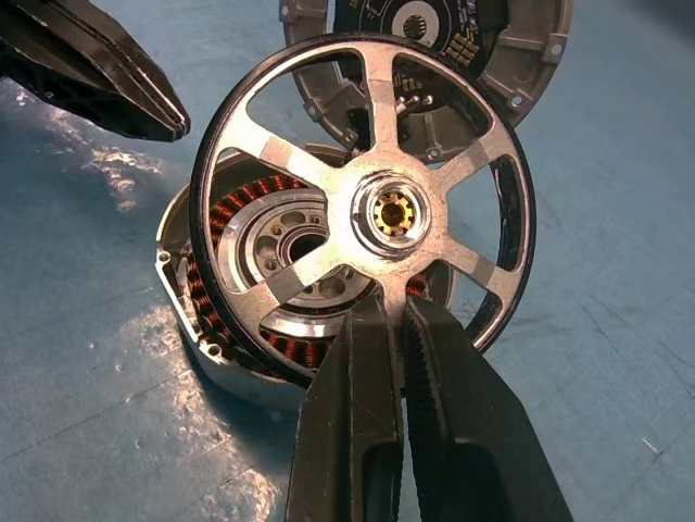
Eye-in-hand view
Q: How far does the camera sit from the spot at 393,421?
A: 6.2 cm
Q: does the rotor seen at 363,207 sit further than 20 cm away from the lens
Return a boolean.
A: false
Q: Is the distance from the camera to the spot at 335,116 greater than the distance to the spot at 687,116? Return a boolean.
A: false
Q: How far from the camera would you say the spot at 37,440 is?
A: 12.2 cm
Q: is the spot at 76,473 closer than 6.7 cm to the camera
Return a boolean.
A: false
